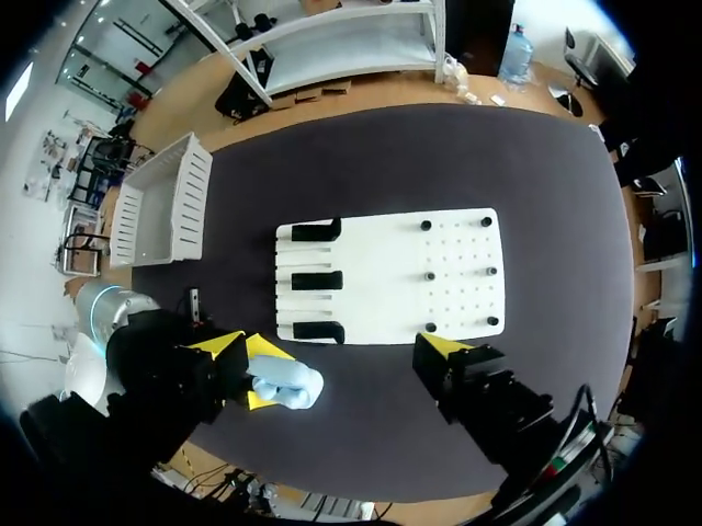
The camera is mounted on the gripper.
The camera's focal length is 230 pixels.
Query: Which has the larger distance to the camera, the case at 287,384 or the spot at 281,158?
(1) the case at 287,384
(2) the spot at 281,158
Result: 2
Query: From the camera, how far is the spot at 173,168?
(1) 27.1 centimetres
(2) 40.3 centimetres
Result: 2
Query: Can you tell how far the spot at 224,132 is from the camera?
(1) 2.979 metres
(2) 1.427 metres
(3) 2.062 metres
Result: 2
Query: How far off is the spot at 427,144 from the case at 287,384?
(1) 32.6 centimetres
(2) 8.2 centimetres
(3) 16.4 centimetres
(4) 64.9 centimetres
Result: 1
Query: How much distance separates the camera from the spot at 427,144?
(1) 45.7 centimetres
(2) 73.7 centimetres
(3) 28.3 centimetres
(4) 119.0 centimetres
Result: 3
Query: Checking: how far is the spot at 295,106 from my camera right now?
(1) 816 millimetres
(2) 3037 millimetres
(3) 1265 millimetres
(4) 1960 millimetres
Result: 3
